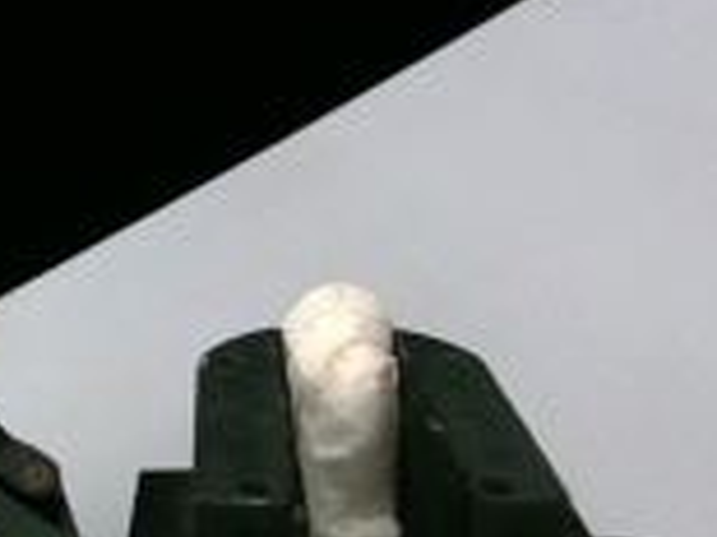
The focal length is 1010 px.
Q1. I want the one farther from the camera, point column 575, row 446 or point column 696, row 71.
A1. Point column 696, row 71, I'd say.

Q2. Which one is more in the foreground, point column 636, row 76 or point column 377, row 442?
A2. Point column 377, row 442 is nearer.

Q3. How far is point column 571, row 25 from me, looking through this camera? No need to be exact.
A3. Close to 49 centimeters.

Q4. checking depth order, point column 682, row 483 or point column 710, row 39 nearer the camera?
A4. The closer one is point column 682, row 483.

